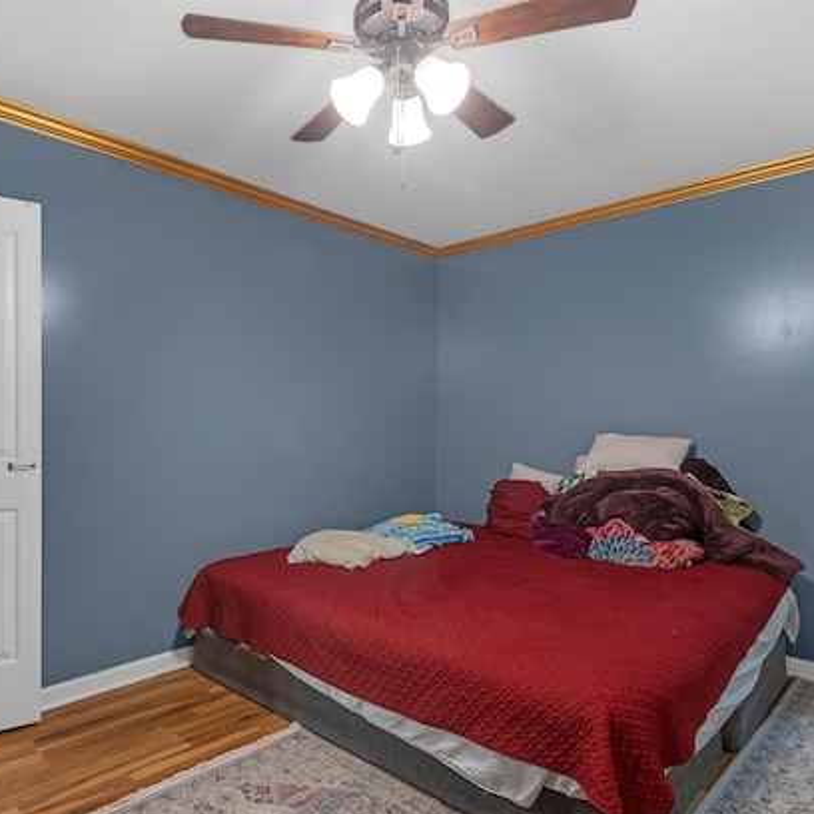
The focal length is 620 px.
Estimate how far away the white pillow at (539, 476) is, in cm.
370.2
